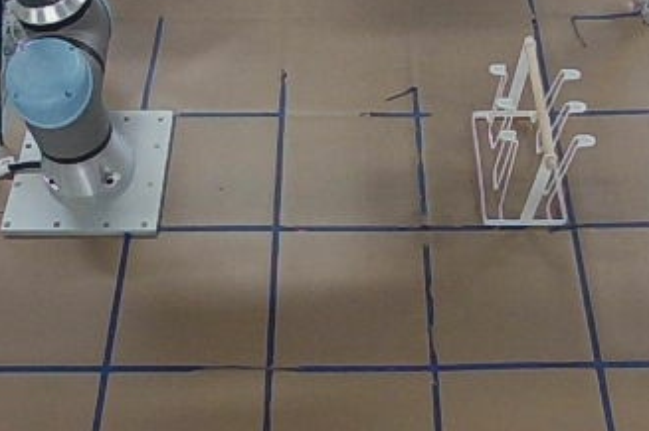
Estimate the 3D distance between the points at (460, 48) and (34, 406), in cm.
95.5
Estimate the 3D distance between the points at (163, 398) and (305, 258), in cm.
30.2
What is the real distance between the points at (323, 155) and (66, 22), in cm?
44.8
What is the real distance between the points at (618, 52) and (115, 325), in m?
1.018
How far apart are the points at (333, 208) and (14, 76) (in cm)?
50.7
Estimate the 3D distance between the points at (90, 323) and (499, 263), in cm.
63.4
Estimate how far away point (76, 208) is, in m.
1.184
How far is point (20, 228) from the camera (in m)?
1.179
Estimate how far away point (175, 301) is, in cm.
112.0
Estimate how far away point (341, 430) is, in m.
1.016
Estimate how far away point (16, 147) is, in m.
1.254
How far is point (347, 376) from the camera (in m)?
1.054
